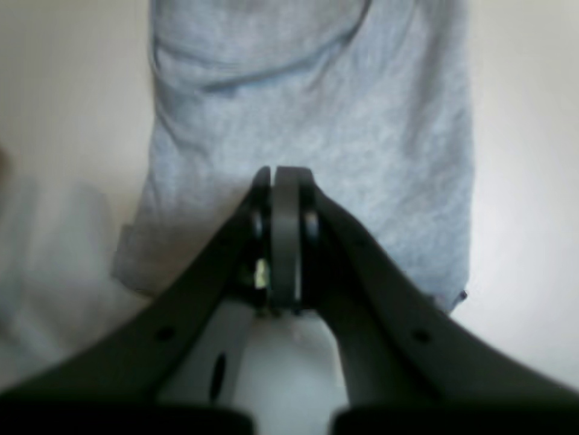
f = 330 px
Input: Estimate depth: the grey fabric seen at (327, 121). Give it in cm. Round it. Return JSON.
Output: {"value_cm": 20}
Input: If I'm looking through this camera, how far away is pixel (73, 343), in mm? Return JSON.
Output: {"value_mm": 217}
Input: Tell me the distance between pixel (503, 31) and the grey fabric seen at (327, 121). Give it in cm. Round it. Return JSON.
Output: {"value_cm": 12}
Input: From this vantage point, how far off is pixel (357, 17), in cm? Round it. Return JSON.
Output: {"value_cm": 19}
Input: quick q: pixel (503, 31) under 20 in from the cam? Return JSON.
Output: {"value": true}
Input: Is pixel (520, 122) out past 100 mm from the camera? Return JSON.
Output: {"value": true}
